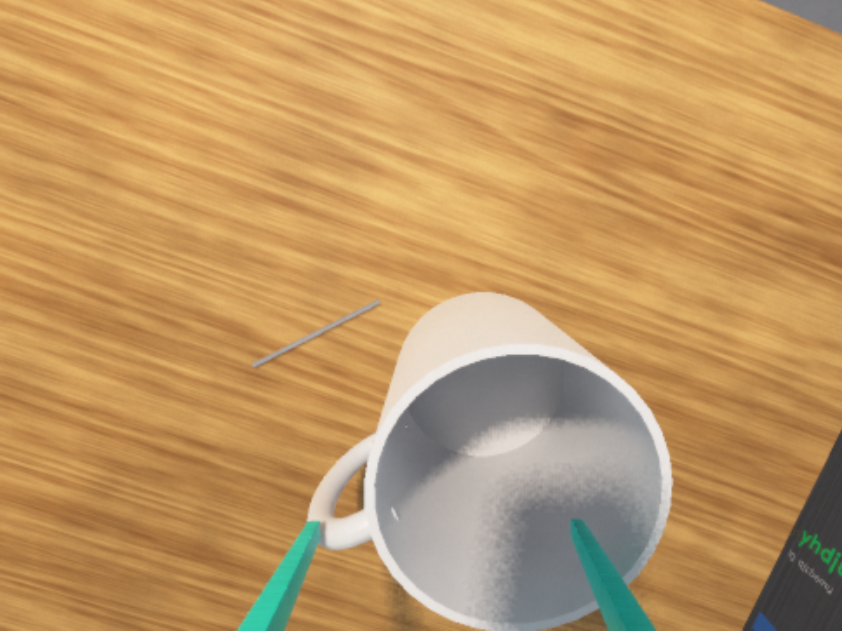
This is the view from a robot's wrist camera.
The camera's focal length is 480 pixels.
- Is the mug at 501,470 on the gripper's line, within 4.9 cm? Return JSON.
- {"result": true}
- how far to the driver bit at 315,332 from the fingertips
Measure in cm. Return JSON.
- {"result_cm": 12.4}
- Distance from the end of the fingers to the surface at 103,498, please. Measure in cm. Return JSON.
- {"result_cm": 21.4}
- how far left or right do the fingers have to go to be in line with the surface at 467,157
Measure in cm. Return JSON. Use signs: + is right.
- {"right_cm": 1.1}
